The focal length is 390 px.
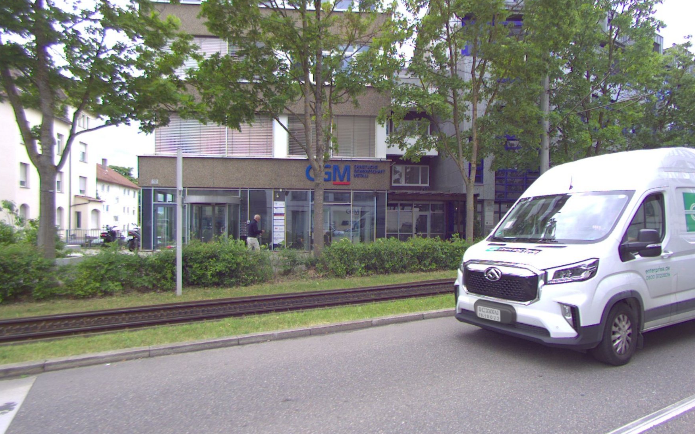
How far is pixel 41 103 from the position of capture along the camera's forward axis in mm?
8145

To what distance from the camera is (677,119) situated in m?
25.2

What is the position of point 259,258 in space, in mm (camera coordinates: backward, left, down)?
(-10372, 2367, 1059)

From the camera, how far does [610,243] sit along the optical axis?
15.4ft

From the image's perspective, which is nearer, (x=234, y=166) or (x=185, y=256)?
(x=185, y=256)

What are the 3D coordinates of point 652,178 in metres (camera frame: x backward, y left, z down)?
(-5.32, -4.09, -0.49)

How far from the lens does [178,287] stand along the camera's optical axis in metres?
8.67

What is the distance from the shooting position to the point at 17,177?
105ft

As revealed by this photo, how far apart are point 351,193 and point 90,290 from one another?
11880 mm

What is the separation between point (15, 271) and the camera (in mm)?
7359

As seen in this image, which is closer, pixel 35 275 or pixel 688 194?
pixel 688 194

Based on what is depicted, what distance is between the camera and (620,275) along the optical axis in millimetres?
4626

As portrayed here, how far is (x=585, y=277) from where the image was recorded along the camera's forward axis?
14.8 feet

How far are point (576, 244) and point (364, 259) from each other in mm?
7298

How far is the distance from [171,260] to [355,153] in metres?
10.8

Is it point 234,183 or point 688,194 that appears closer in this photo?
point 688,194

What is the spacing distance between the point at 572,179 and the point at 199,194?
14.2m

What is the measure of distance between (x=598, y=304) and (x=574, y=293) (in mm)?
256

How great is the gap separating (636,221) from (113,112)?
10190mm

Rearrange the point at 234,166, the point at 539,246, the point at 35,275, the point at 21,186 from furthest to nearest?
the point at 21,186
the point at 234,166
the point at 35,275
the point at 539,246

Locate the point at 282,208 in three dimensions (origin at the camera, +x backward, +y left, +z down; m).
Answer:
(-17.99, 3.02, -0.39)

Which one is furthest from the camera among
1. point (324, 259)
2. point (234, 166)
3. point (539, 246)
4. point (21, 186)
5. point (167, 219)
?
point (21, 186)

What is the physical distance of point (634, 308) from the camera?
4.79 meters
